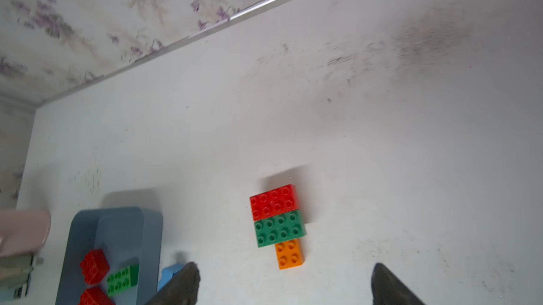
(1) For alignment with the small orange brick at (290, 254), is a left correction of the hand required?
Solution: No.
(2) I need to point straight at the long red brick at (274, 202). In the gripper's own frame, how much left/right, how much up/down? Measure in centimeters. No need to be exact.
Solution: 1 cm left, then 8 cm down.
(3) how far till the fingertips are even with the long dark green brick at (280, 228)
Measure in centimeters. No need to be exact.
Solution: 13 cm.
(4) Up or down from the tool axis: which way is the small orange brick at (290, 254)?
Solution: Down.
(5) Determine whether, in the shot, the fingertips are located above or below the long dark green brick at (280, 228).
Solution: Below.
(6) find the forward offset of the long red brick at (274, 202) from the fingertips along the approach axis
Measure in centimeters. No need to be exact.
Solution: 16 cm.
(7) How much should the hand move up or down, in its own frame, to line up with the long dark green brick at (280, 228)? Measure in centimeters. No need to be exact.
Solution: 10 cm down.
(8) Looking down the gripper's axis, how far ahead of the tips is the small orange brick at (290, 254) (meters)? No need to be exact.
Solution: 0.13 m.
